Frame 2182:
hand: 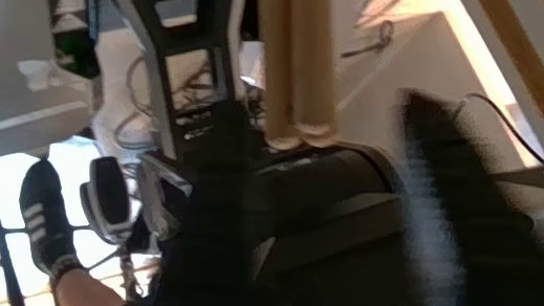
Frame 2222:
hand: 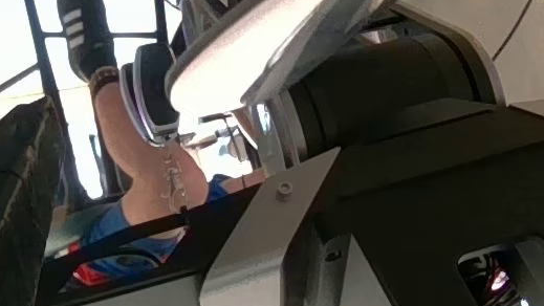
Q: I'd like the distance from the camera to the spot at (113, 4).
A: Approximately 59.8 in.
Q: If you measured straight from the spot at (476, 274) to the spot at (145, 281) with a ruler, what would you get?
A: It comes to 8.2 in.
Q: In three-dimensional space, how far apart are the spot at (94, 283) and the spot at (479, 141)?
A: Looks like 10.2 in.
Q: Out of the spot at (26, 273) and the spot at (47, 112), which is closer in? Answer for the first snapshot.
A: That's the spot at (47, 112).
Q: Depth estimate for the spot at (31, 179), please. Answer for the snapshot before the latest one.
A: That's 59.5 in.
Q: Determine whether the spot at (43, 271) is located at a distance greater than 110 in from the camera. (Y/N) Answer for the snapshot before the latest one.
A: N
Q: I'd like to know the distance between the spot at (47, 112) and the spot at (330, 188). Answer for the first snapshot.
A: Around 18.2 in, point to point.
